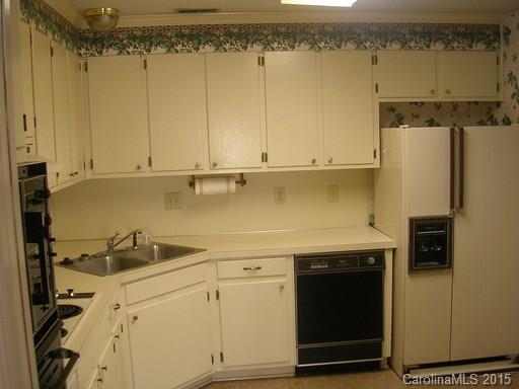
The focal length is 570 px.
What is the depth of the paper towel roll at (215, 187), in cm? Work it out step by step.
Opposite edges: (194, 187), (236, 185)
Actual size ≈ 29.5 cm
Size in pixels = √((236 - 194)² + (187 - 185)²) = 42 px
Depth = focal length · actual size / size in pixels = 570 · 29.5 / 42 = 400.4 cm
